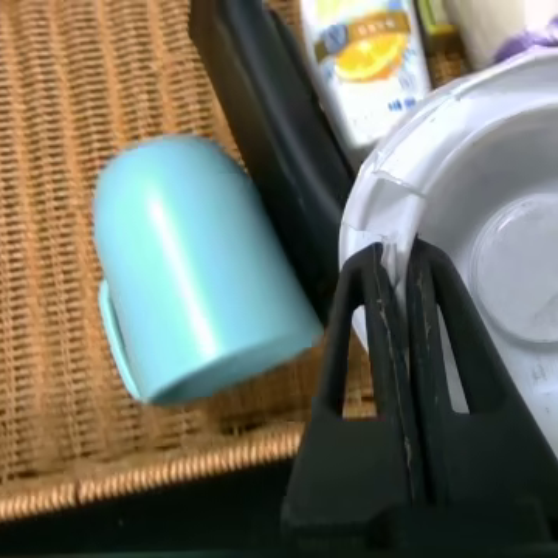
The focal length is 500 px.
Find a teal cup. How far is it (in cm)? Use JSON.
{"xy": [208, 315], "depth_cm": 18.0}
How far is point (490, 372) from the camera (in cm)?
8.4
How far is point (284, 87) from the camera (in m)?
0.207
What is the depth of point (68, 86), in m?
0.286
